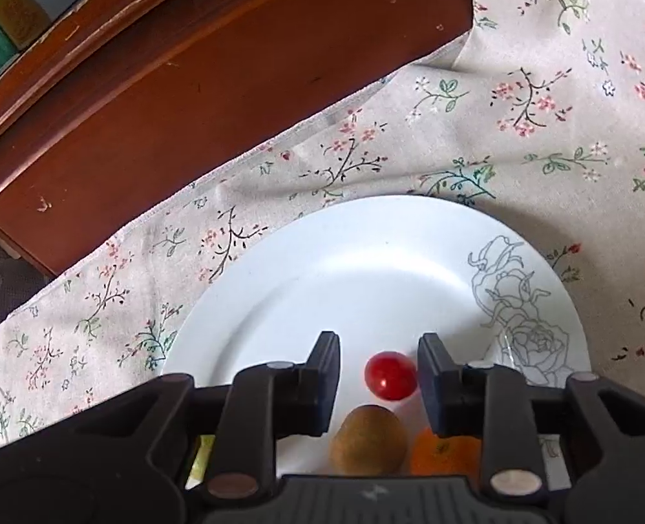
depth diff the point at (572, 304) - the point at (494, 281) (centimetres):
-2.7
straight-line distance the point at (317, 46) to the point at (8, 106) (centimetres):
20.9
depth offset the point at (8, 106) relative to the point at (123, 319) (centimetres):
-6.5
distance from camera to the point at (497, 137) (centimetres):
25.0
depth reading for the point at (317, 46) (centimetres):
28.1
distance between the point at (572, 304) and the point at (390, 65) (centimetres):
20.5
